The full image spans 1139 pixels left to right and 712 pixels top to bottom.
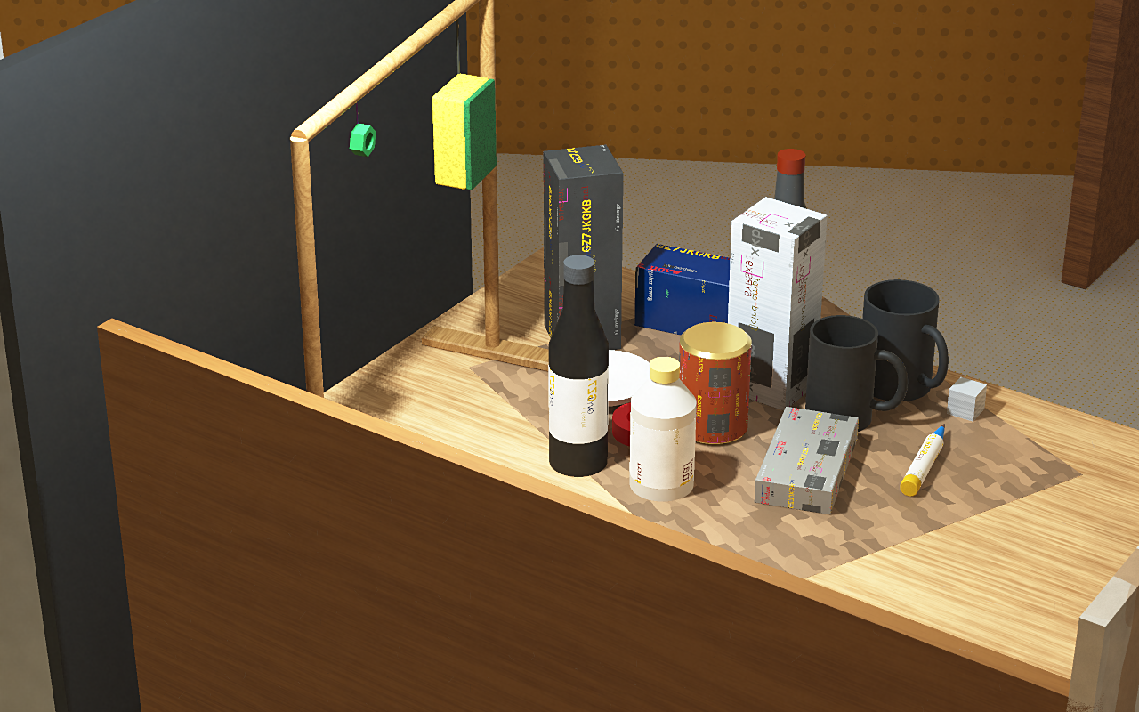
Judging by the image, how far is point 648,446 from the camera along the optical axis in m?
2.308

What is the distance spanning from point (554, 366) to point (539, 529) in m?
0.380

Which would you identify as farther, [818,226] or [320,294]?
[320,294]

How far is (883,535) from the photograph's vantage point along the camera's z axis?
2.285m

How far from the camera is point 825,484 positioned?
231.2 cm

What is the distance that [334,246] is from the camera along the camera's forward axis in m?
2.672

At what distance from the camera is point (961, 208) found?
16.288 ft

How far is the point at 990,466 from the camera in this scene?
239.2 cm

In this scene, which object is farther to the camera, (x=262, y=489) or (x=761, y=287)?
(x=761, y=287)

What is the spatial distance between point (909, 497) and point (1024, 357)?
214.5 centimetres

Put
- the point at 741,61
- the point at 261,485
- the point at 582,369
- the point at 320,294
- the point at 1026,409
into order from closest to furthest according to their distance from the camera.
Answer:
the point at 261,485, the point at 582,369, the point at 1026,409, the point at 320,294, the point at 741,61

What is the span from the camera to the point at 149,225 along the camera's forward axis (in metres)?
2.395

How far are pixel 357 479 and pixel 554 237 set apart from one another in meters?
0.542

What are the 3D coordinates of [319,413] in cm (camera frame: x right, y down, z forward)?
(-22.2, 5.1, 206.9)

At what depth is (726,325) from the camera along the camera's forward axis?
2423mm

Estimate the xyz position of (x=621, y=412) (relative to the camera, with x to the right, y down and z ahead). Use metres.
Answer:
(0.055, 0.059, 2.447)

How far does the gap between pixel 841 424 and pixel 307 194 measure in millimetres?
649
